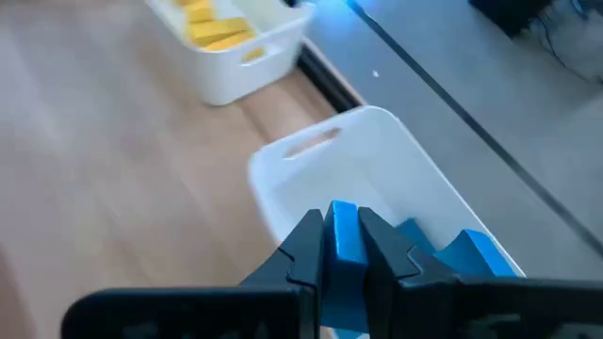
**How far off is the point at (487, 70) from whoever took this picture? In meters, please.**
2.067 m

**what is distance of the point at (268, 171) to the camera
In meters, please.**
0.248 m

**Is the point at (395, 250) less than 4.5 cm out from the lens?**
No

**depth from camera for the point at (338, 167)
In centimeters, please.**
31.7 cm

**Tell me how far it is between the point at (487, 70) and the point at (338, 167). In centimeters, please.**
222.5 cm

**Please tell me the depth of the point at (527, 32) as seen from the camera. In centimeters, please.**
243.9 cm

